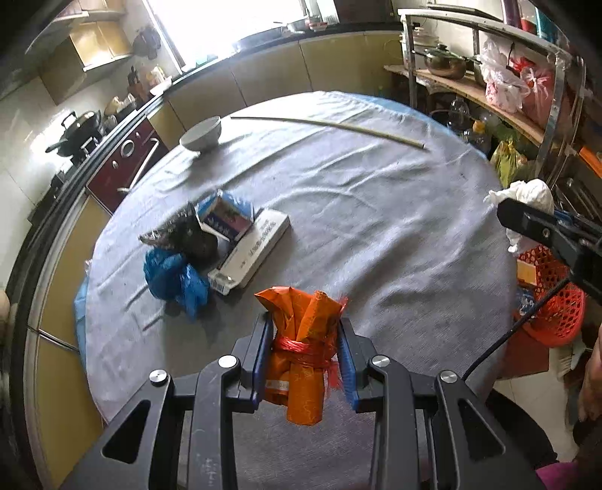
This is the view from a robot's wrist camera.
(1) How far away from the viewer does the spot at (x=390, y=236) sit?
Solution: 24.5 cm
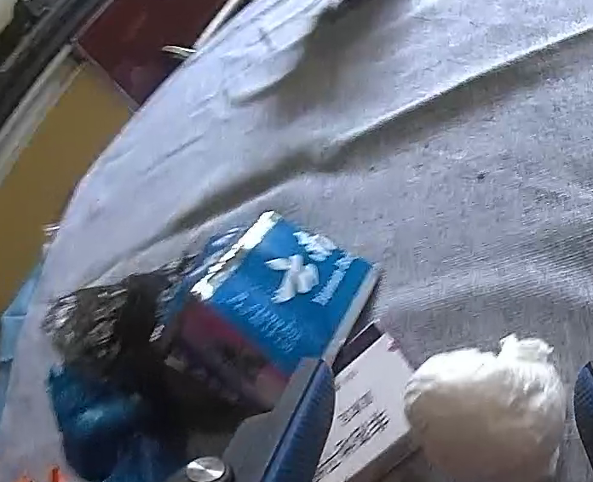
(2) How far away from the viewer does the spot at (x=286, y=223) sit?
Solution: 22.1 cm
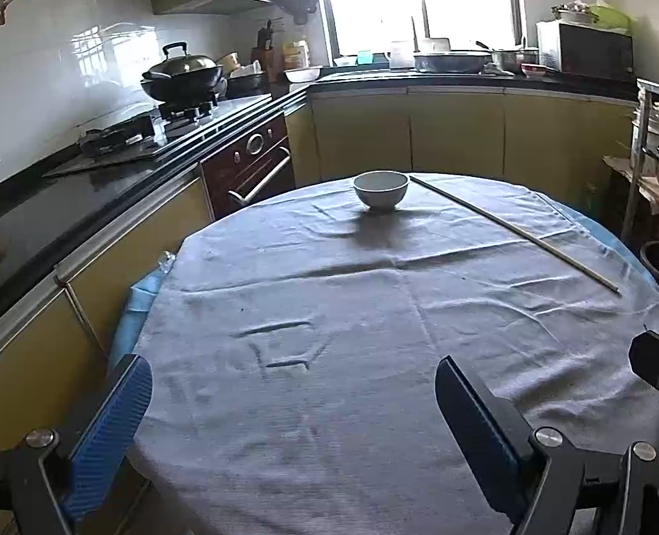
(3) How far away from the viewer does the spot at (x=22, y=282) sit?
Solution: 37.2 cm
